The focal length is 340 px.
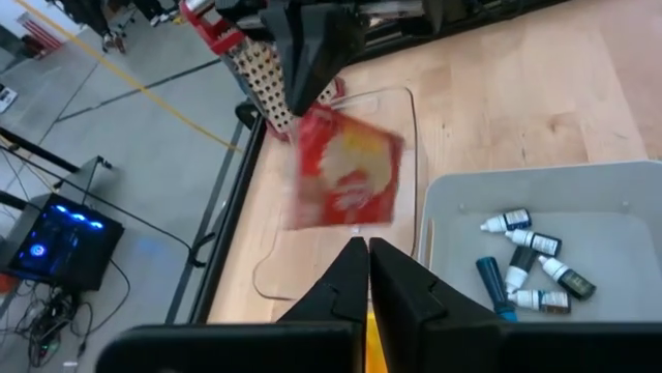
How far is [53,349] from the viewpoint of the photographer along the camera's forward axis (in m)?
2.054

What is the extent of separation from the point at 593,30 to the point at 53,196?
270.5cm

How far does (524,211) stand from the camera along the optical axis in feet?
1.122

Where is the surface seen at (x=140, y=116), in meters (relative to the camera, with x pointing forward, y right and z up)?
(3.241, -1.885, 0.714)

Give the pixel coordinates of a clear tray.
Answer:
(398,104)

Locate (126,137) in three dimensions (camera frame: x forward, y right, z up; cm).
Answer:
(313.6, -195.3, 49.7)

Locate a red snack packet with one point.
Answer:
(347, 181)

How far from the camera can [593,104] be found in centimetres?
39.0

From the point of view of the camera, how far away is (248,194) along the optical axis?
23.19 inches

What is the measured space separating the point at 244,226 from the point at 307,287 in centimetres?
17.3

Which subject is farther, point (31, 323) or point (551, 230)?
point (31, 323)

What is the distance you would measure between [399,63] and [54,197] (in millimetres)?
2441

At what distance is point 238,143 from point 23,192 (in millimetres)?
2143

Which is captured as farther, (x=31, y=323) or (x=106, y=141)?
(x=106, y=141)

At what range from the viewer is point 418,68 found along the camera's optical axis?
55.4cm

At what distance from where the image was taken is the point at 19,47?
528.2 centimetres

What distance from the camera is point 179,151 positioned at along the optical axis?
2550 mm

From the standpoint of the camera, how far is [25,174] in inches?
119.05

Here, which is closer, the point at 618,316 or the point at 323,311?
the point at 323,311
